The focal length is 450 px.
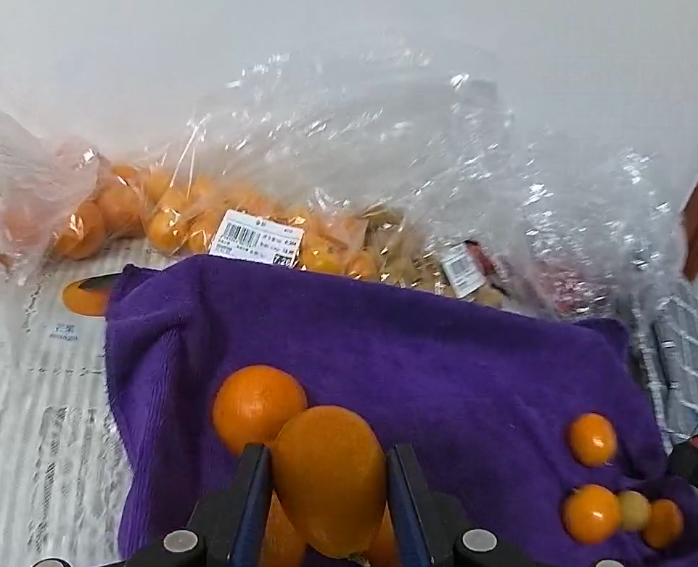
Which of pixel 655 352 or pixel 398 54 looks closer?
pixel 398 54

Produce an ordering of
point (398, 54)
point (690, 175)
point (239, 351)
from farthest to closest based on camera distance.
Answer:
1. point (690, 175)
2. point (398, 54)
3. point (239, 351)

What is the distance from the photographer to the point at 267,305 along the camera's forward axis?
0.838 ft

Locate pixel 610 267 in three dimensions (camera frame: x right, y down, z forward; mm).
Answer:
(236, -21, 355)

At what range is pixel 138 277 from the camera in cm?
25.6

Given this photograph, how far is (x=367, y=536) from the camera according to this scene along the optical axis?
10.6 cm

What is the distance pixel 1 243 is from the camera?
0.191 m

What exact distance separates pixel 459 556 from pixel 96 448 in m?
0.171

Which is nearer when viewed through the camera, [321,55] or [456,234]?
[321,55]

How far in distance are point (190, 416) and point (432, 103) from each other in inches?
12.21

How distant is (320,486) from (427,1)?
1.264 feet

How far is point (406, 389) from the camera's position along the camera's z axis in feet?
0.853

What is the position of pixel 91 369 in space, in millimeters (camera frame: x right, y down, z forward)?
(-134, 42, 202)

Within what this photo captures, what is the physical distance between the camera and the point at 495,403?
273 millimetres

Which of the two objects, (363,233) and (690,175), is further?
(690,175)

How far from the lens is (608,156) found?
11.37 inches

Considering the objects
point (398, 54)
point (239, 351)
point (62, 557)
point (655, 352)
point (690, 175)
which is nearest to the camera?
point (62, 557)

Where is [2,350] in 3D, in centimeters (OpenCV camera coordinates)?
(-18.7, 3.0, 18.7)

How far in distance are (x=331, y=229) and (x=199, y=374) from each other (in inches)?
5.94

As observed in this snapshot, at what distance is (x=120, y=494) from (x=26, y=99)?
329mm

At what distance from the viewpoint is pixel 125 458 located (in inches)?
6.75

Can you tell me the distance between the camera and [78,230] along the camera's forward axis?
0.817ft

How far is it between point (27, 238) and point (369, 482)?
0.759ft
